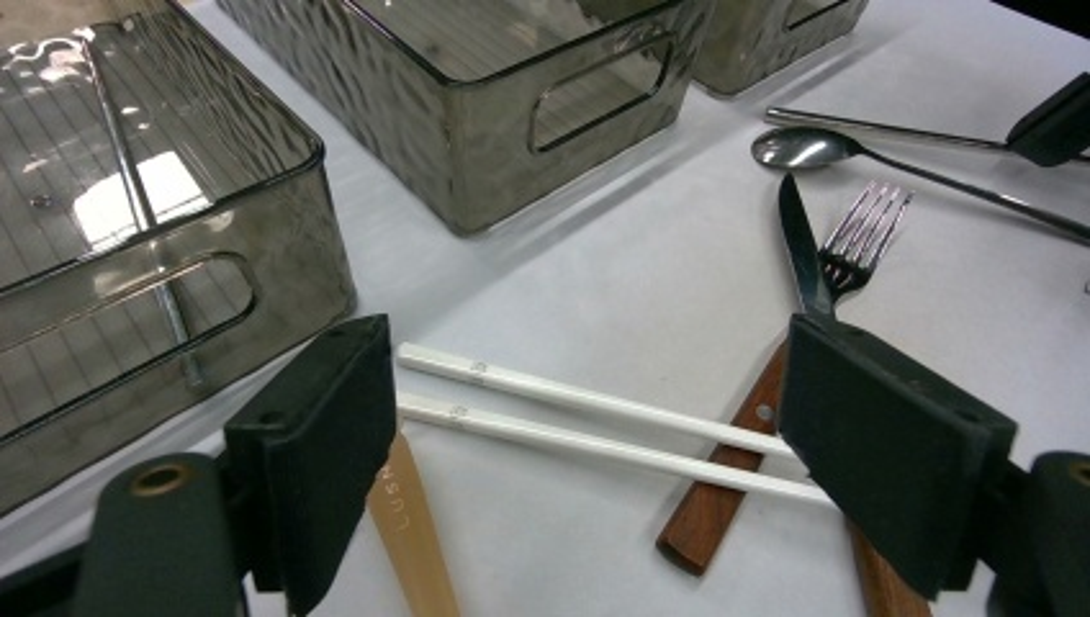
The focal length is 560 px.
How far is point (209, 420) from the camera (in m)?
0.188
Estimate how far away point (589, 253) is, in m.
0.247
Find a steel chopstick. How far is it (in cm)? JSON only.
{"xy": [132, 188], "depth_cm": 24.3}
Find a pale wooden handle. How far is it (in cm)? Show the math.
Location: (412, 541)
Endpoints: (381, 539), (432, 522)
Apparent size = √((432 - 381)² + (539 - 522)²) = 54 px
Actual size ≈ 1.5 cm
Depth = focal length · actual size / apparent size = 560 · 1.5 / 54 = 15.6 cm
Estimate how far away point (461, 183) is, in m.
0.220
